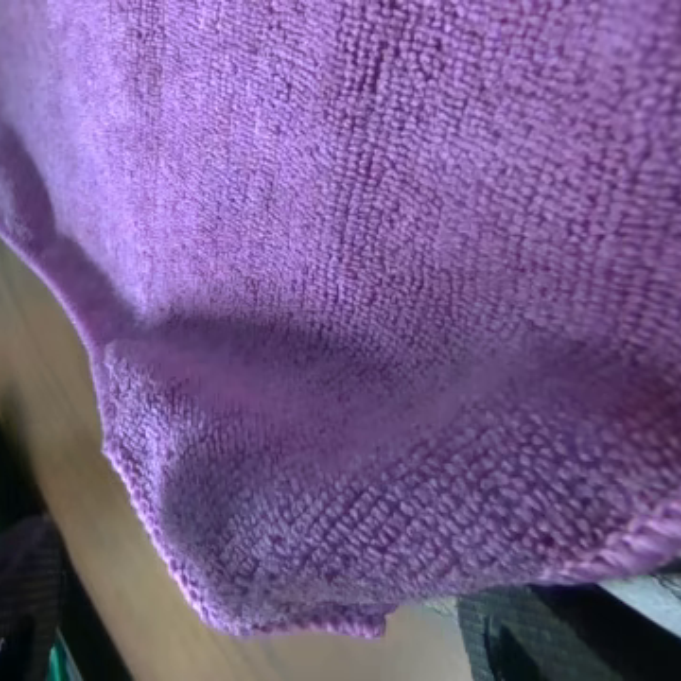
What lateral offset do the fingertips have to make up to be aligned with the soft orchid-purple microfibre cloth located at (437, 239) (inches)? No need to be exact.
1 inch right, roughly.
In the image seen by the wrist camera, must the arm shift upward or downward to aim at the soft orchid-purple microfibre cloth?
Shift up, then it points at the soft orchid-purple microfibre cloth.
